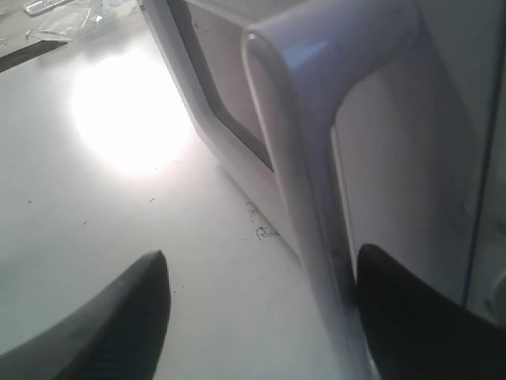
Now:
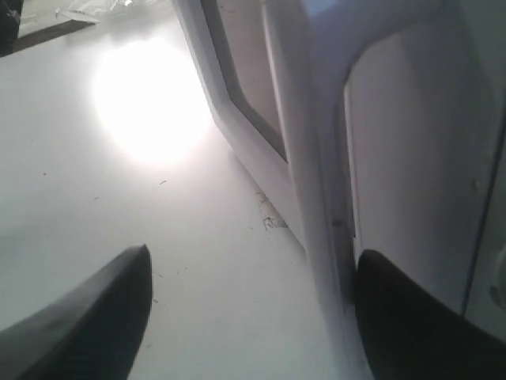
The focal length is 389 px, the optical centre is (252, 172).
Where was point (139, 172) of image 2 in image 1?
[127, 191]
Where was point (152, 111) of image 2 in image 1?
[134, 128]
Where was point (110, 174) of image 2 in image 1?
[97, 196]
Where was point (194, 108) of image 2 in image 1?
[177, 122]
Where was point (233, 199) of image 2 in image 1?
[224, 211]
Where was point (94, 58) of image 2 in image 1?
[69, 78]
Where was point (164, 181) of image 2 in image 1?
[153, 198]
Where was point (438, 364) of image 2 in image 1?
on the gripper
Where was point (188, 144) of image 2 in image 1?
[174, 159]
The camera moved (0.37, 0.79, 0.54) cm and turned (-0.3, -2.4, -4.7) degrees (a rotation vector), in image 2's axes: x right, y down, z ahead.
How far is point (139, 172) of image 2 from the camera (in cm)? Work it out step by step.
Match in image 1: (127, 191)
Lens distortion: small
Without the rotation = (127, 191) rotated by (0.3, 2.4, 4.7) degrees = (144, 179)
Shift in y = 179 - 172 = 7 px, too small to triangulate
Depth: about 42.9 cm
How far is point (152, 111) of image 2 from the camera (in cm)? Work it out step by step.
Match in image 1: (134, 128)
Lens distortion: small
Without the rotation = (134, 128) rotated by (0.3, 2.4, 4.7) degrees = (156, 118)
Shift in y = 118 - 111 = 7 px, too small to triangulate
Depth: about 52.6 cm
